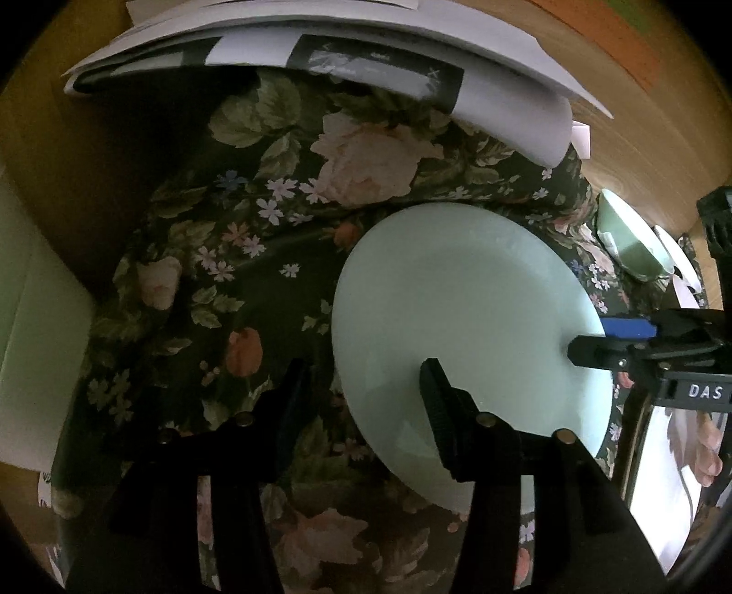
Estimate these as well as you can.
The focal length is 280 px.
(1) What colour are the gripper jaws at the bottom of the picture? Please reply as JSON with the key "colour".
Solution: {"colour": "black"}
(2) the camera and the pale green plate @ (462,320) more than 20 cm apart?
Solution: no
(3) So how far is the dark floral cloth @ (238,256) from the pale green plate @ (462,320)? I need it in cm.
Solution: 12.7 cm
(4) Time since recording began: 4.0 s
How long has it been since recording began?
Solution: 4.0 s
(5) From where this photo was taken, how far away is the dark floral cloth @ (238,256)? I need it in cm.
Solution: The camera is 14.3 cm from the dark floral cloth @ (238,256).
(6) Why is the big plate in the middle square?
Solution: It isn't square; it's round.
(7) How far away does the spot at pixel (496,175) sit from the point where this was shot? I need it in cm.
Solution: 13.8 cm, roughly.
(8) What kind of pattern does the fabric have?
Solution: It is printed with flowers and leaves.
